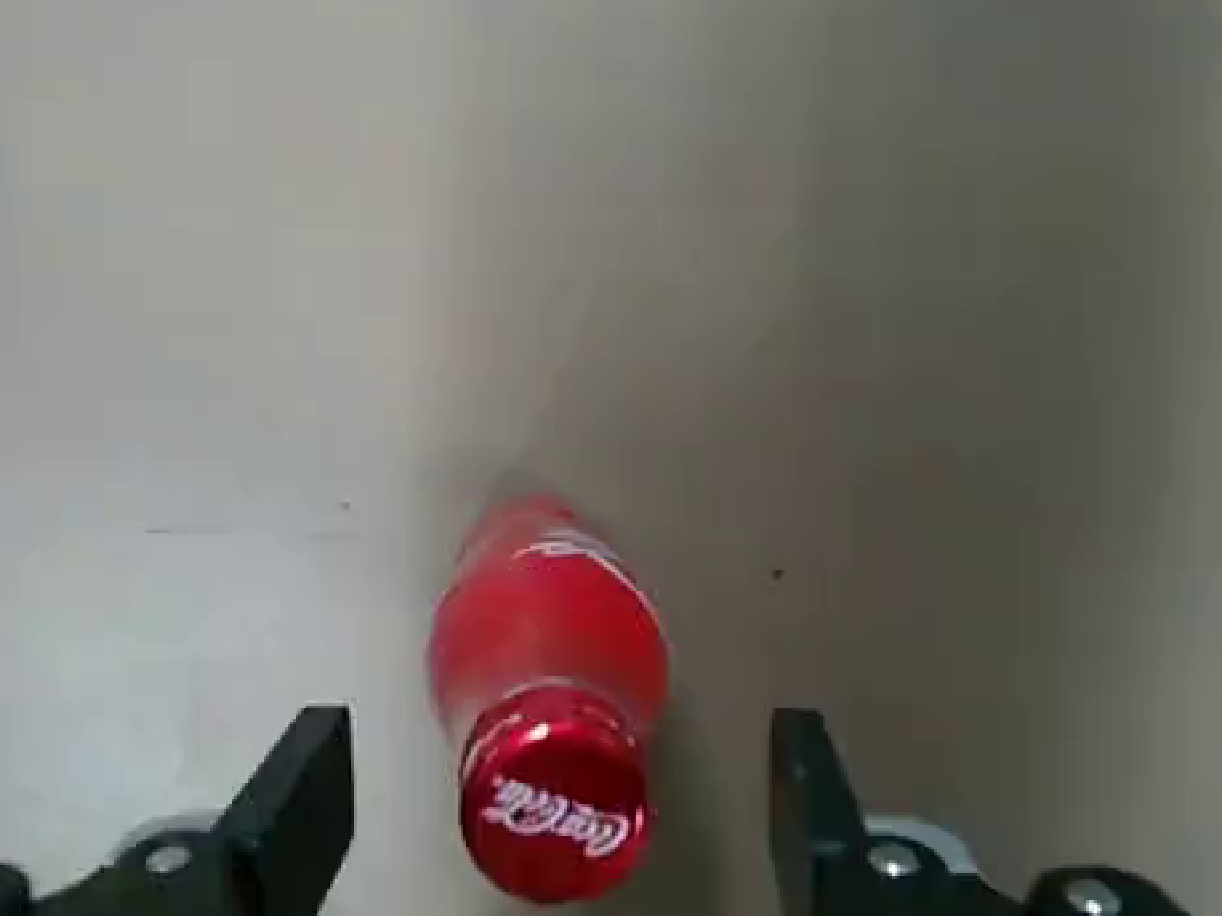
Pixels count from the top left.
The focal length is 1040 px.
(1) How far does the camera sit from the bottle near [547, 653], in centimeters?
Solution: 17.3 centimeters.
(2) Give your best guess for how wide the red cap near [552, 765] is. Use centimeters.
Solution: 2.6 centimeters.
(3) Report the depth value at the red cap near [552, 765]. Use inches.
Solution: 5.7 inches.
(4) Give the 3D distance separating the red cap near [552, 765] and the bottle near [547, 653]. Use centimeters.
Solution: 2.9 centimeters.
